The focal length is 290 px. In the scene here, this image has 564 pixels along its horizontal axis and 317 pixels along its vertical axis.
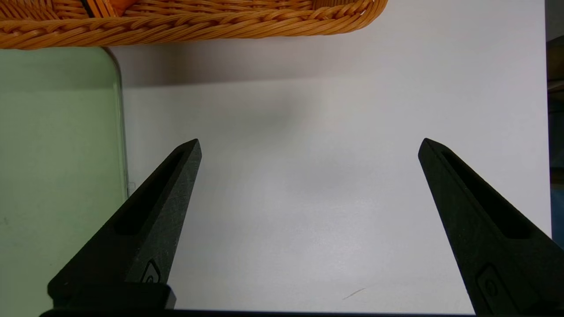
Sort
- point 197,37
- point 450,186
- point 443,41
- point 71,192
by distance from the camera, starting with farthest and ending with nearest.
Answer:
point 443,41, point 71,192, point 197,37, point 450,186

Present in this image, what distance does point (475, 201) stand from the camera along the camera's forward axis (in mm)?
82

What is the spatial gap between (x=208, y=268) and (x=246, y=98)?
0.16 m

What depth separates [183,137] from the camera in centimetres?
26.0

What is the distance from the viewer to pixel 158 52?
0.847 feet

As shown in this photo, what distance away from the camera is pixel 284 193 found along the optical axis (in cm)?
26.7

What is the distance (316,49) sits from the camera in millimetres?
268

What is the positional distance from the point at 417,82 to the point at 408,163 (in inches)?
3.07

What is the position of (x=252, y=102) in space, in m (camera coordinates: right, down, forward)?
(-0.029, -0.054, 0.264)

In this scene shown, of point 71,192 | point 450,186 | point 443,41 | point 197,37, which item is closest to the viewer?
point 450,186

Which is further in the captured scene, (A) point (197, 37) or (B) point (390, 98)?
(B) point (390, 98)

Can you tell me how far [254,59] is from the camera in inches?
10.39

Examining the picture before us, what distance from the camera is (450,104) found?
276mm

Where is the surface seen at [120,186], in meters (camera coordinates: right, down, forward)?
(-0.148, 0.024, 0.256)

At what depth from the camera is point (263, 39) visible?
0.26m

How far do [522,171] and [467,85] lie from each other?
0.10 meters

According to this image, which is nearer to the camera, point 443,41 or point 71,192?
point 71,192

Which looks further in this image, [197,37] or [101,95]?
[101,95]

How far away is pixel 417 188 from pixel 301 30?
187mm

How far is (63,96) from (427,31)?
0.34 m

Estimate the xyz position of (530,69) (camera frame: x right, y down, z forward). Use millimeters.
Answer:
(244, -91, 281)

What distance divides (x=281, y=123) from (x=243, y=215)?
92mm

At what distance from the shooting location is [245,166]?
26.4 cm
